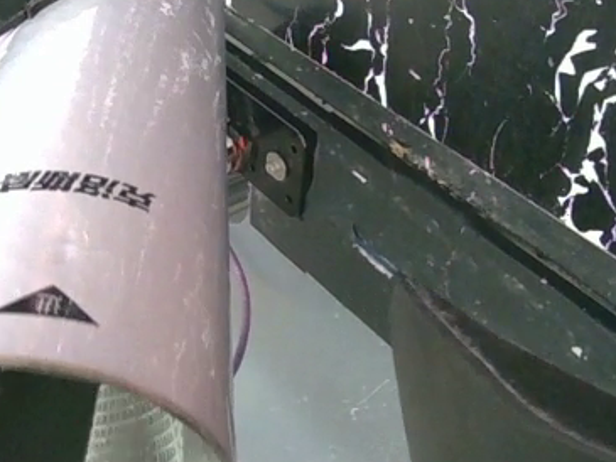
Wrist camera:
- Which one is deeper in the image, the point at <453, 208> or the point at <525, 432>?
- the point at <453, 208>
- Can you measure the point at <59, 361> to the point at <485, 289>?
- 31.9 centimeters
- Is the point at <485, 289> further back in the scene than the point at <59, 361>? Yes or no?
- yes
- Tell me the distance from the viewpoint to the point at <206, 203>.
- 14.3 centimeters
